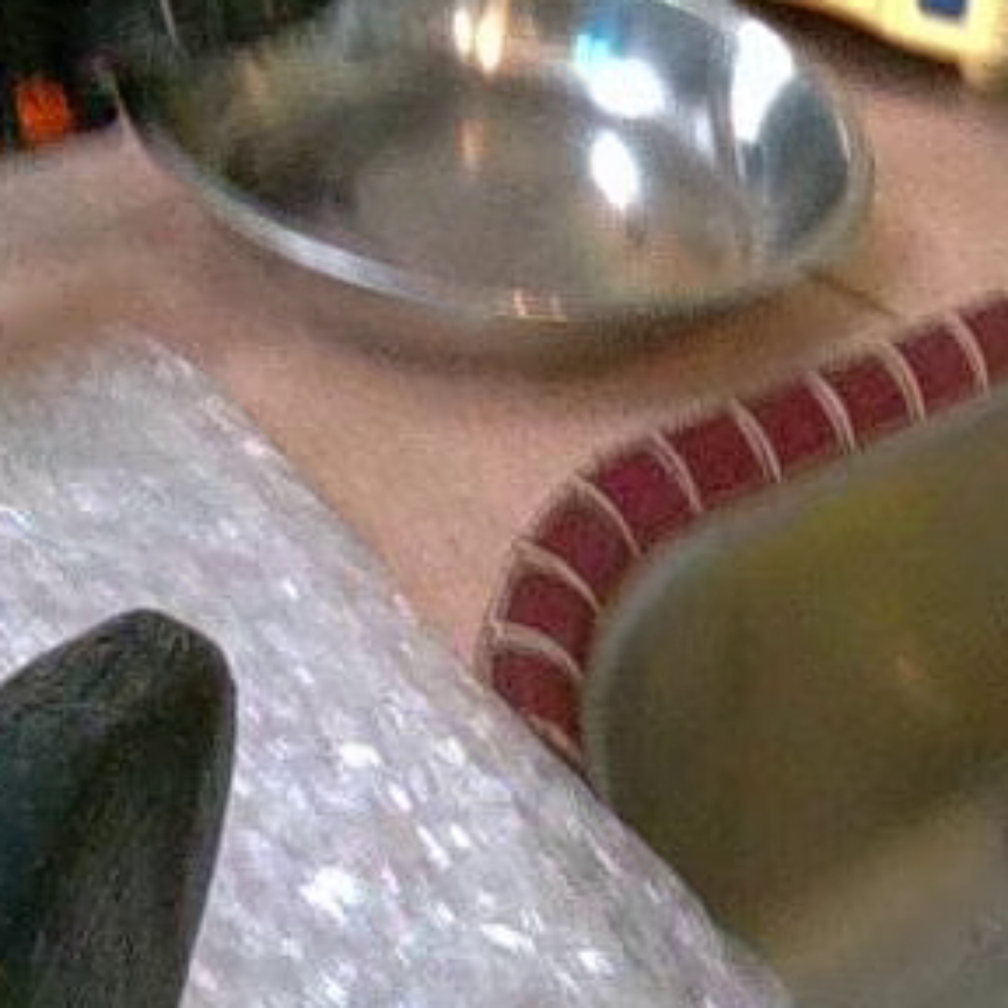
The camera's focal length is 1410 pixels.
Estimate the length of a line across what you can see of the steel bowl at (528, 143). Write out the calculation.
True size ≈ 15.5 cm
Edges: (148, 143), (862, 143)
Size in the image = 862 - 148 = 714 px
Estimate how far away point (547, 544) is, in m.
0.251
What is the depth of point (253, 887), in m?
0.163
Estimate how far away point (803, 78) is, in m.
0.329
